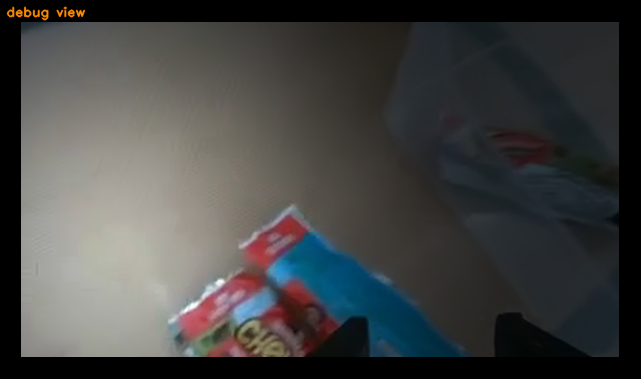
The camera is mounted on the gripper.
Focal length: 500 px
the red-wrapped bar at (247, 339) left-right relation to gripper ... Left
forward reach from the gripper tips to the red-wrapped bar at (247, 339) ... 6.3 cm
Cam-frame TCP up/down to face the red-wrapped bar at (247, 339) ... Down
